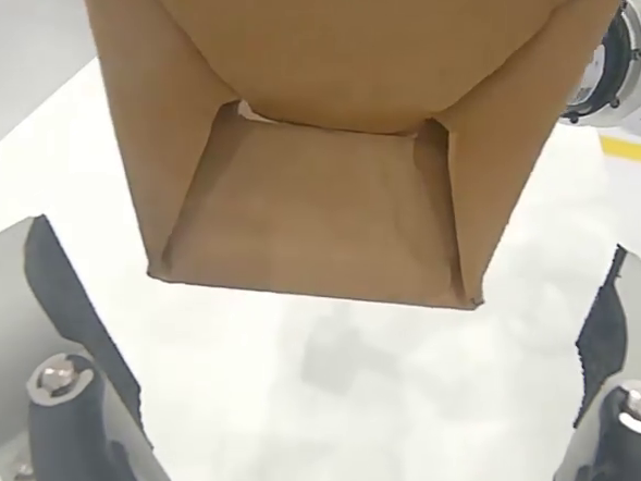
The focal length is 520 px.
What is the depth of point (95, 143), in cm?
48.9
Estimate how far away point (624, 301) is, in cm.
10.5
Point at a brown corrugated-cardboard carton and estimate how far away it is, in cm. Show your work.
Pixel: (344, 38)
Edge pixels: (94, 38), (573, 87)
Span in pixels = √((573 - 94)² + (87 - 38)²) = 481 px
Actual span ≈ 7.7 cm
Depth = focal length × actual span / span in pixels = 520 × 7.7 / 481 = 8.3 cm
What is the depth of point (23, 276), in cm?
8.4
